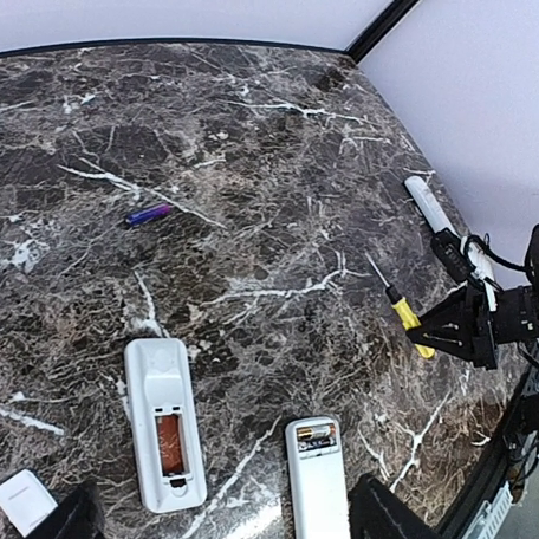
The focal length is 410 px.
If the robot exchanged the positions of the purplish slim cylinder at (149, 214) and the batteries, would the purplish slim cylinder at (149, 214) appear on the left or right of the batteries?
right

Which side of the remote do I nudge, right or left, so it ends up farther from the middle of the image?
right

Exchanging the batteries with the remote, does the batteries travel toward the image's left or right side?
left

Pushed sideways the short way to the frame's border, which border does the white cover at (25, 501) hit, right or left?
left

